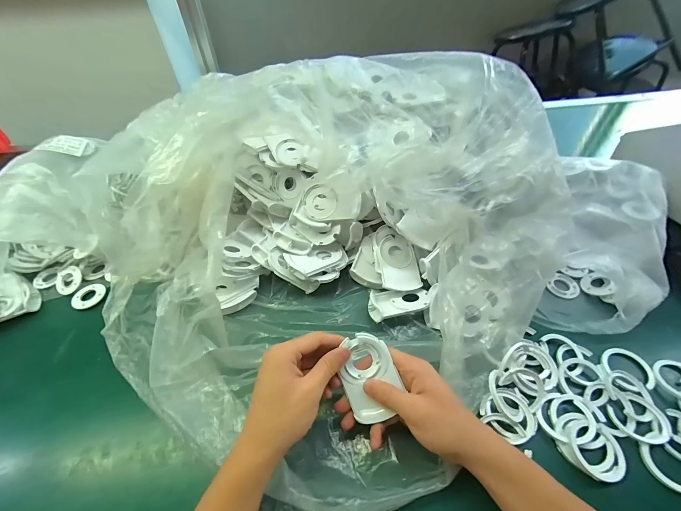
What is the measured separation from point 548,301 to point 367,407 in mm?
305

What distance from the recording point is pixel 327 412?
1.094 ft

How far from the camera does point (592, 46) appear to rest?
1302 mm

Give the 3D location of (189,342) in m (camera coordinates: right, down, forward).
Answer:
(-0.172, 0.099, 0.341)

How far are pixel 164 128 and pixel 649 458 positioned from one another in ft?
2.327

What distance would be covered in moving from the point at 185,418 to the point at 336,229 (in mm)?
289

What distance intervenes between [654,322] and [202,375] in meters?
0.584

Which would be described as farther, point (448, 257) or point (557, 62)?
point (557, 62)

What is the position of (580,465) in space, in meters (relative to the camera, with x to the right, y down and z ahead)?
(0.230, 0.201, 0.288)

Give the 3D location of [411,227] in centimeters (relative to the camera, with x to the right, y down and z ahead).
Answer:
(9.8, -3.8, 41.3)

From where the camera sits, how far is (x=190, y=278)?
36.3 cm

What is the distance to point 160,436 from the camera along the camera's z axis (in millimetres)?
326

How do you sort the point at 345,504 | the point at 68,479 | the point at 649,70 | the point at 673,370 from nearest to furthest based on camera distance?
the point at 345,504
the point at 68,479
the point at 673,370
the point at 649,70

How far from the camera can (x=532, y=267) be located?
388 mm

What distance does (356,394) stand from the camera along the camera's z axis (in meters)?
0.303

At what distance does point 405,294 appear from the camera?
0.418m

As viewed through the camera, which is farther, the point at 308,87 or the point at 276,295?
the point at 308,87

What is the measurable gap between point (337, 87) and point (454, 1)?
1.700 meters

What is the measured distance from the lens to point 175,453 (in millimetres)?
312

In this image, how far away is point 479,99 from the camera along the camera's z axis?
0.388m

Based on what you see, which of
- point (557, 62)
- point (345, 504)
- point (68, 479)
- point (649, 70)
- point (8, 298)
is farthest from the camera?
point (557, 62)

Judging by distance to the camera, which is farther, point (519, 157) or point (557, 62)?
point (557, 62)

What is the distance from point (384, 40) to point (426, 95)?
1.937m
